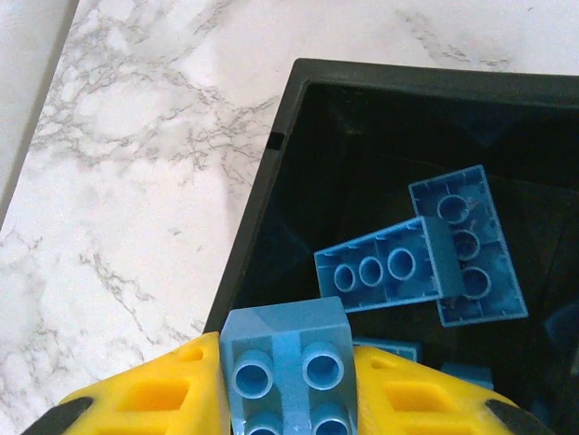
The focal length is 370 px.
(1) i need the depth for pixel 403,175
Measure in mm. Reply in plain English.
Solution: The depth of pixel 403,175 is 194mm.
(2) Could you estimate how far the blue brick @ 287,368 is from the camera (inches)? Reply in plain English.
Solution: The distance from the camera to the blue brick @ 287,368 is 3.3in.
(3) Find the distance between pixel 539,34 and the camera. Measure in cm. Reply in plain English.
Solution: Measured from the camera, pixel 539,34 is 17.9cm away.
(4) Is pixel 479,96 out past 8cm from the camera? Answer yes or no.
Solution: yes
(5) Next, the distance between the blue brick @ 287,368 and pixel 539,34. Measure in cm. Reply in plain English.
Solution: Going straight from the blue brick @ 287,368 to pixel 539,34 covers 19.9cm.
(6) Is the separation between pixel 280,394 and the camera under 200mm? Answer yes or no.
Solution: yes
